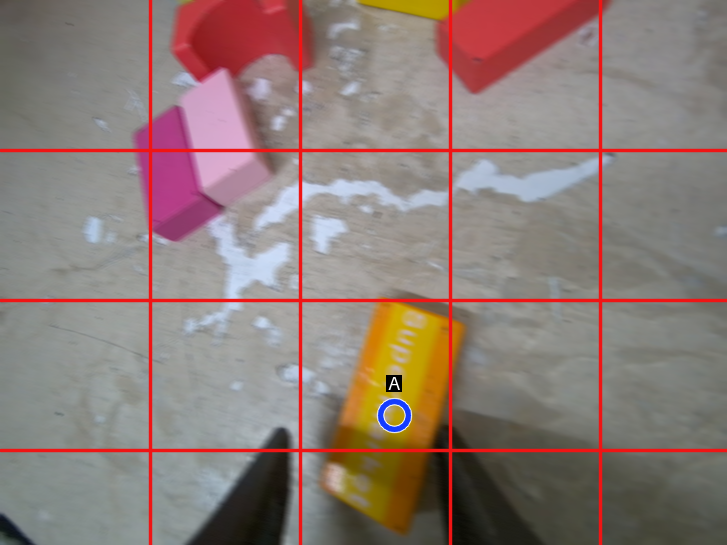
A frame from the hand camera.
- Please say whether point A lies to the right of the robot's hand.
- yes
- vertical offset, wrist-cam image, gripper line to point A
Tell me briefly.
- A correction of 1.1 centimetres up.
